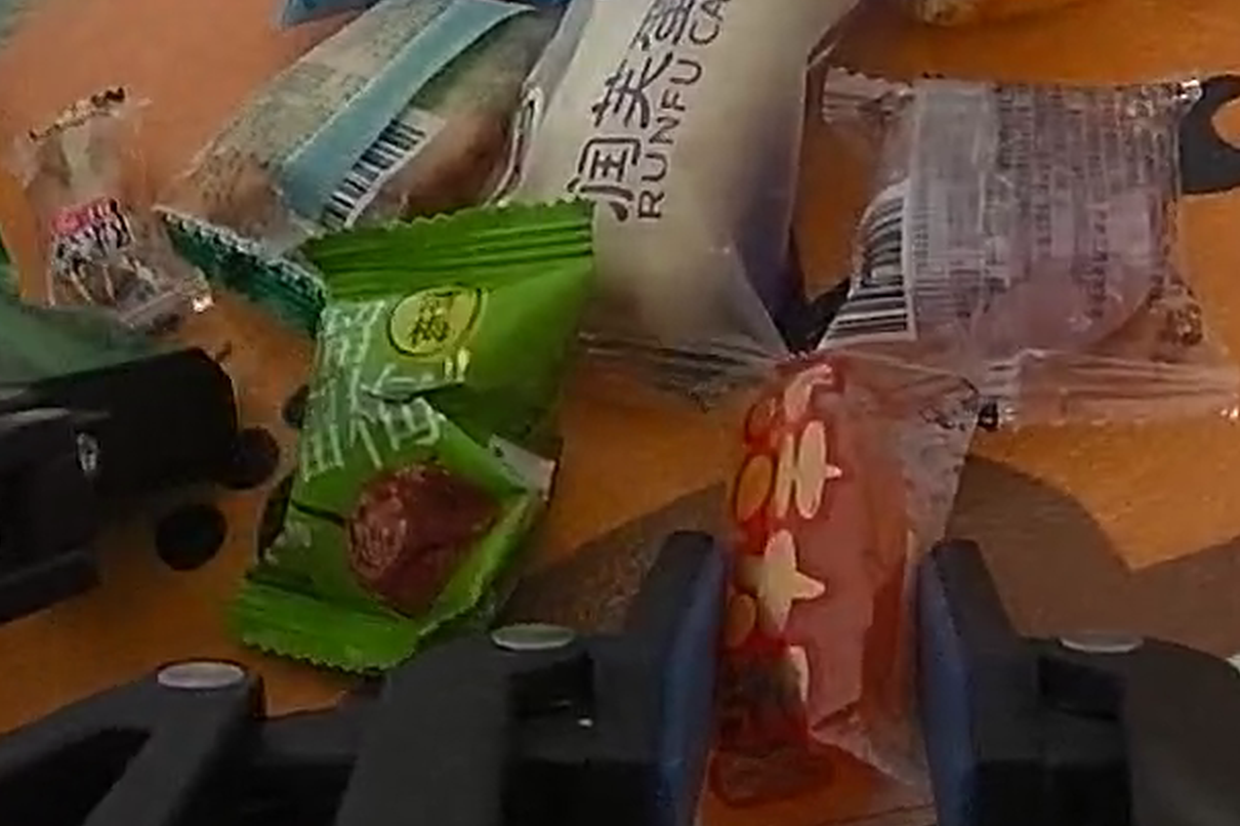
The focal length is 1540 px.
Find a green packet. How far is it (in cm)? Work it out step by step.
Position in the image: (447, 328)
Edge pixels: (372, 671), (454, 213)
Apparent size = √((454 − 372)² + (671 − 213)²) = 465 px
True size ≈ 5.9 cm
Distance from the camera = focal length × true size / apparent size = 1540 × 5.9 / 465 = 19.5 cm
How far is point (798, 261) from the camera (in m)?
0.198
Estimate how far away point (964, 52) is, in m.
0.247
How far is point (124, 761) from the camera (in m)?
0.081
